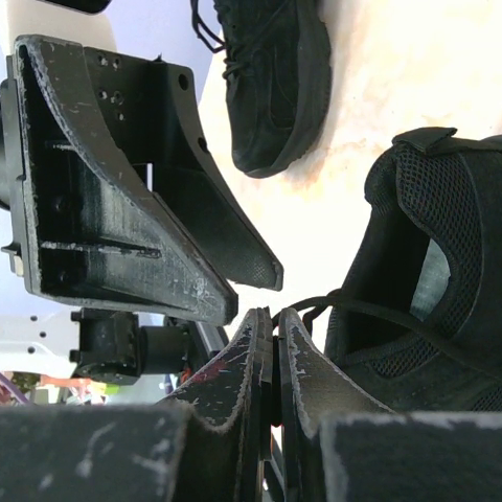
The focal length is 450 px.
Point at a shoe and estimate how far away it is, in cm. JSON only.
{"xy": [276, 44], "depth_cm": 37.7}
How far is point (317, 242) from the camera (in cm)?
39.3
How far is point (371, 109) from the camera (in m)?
0.35
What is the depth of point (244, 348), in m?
0.10
